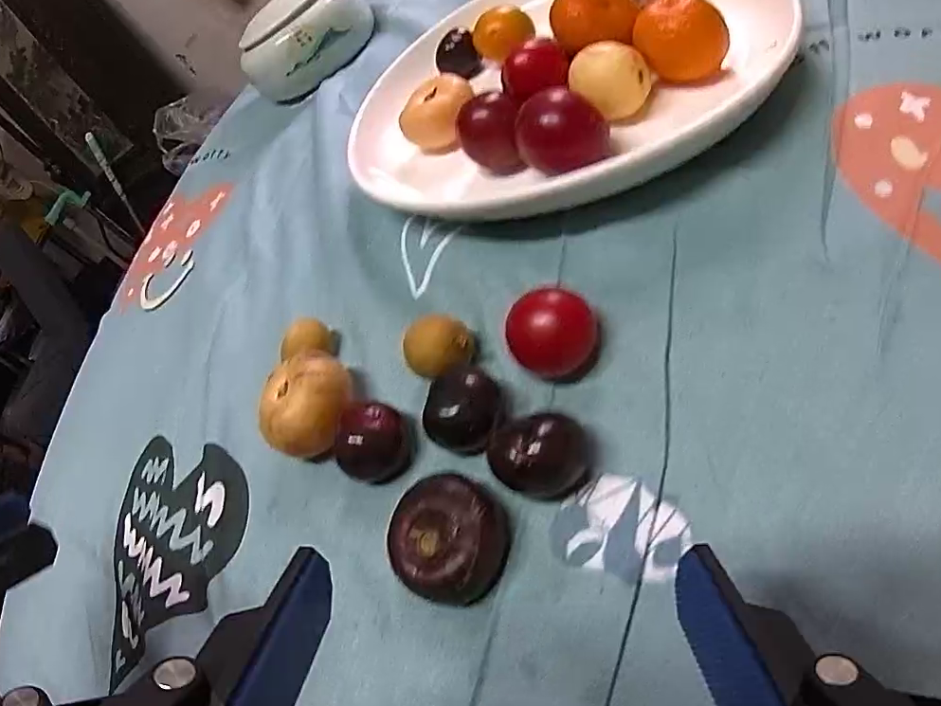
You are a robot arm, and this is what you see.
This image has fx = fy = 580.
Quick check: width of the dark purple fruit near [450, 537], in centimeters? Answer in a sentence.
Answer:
The width of the dark purple fruit near [450, 537] is 4.1 cm.
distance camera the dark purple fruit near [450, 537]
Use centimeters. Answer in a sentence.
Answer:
The z-distance from the camera to the dark purple fruit near [450, 537] is 17.7 cm.
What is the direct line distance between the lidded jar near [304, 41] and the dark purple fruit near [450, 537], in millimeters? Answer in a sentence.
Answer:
The vector from the lidded jar near [304, 41] to the dark purple fruit near [450, 537] has a length of 458 mm.
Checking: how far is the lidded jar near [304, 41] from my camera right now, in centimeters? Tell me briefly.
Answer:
The depth of the lidded jar near [304, 41] is 41.4 cm.
